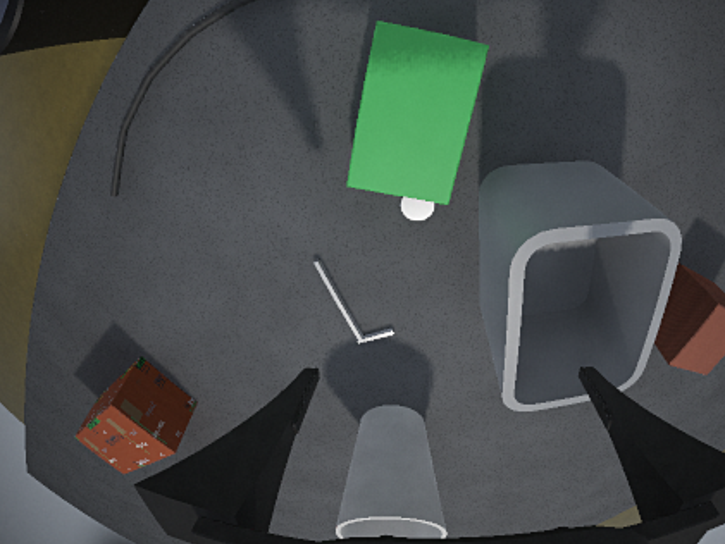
<question>Which would the camera see as farther away: the block at x=415, y=112 or the bin at x=569, y=281?</question>
<answer>The bin</answer>
<question>Compare the coin at x=415, y=209 with the spot at x=162, y=257: which one is closer to the camera?</question>
<answer>The coin at x=415, y=209</answer>
<question>Need depth of the cup at x=391, y=479 from the camera.</question>
<answer>0.241 m</answer>
<question>please estimate depth for the hex key at x=345, y=310</question>
<answer>0.251 m</answer>
